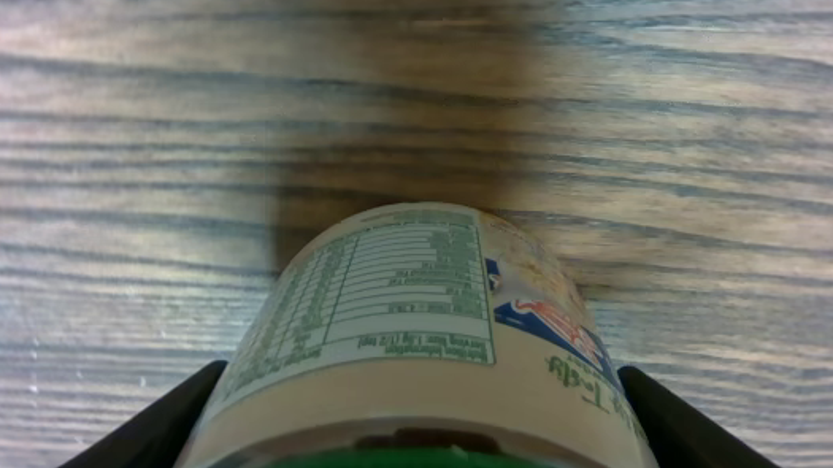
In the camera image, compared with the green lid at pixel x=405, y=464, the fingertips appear higher.
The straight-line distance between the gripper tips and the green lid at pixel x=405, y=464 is 4.4 centimeters.
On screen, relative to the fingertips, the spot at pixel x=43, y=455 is lower.
